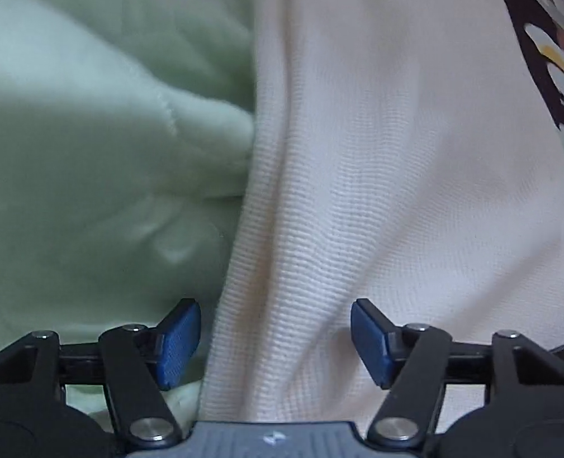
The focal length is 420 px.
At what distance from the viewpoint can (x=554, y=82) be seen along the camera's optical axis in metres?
0.436

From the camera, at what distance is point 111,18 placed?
147 mm

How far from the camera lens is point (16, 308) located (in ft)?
0.442

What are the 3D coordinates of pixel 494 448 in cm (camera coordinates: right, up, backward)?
(3.5, -3.7, -5.5)

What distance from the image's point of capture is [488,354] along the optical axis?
8.9 centimetres

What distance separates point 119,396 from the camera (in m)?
0.070

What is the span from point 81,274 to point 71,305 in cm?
1.3

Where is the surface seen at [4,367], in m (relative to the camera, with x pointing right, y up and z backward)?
(-0.062, -0.032, -0.074)

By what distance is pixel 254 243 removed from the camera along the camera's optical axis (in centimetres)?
14.2

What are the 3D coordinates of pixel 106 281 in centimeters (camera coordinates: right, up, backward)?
(-6.8, -2.1, -15.0)

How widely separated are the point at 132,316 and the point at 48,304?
0.034m

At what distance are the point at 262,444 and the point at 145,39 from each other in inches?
6.13

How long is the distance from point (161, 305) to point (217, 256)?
0.030 metres

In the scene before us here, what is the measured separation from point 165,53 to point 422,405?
0.510 feet

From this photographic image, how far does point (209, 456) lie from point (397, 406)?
3.4 centimetres

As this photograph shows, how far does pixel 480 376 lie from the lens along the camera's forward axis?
9.3 cm

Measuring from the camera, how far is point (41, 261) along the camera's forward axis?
138 millimetres

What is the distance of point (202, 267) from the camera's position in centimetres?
16.1
